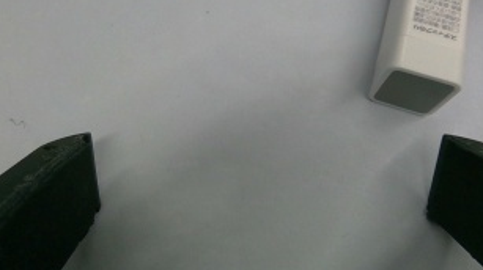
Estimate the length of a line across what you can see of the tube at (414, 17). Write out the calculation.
Real span ~ 2.3 cm
Opposite edges: (387, 11), (464, 28)
Span in the image = sqrt((464 - 387)**2 + (28 - 11)**2) = 79 px
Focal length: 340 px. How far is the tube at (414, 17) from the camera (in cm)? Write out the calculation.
Distance = focal length * real span / span in the image = 340 * 2.3 / 79 = 9.9 cm
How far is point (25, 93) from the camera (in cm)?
11.8
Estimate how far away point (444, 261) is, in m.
0.09
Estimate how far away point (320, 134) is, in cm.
11.0
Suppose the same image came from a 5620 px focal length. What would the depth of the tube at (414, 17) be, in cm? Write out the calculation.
Distance = focal length * real span / span in the image = 5620 * 2.3 / 79 = 163.6 cm
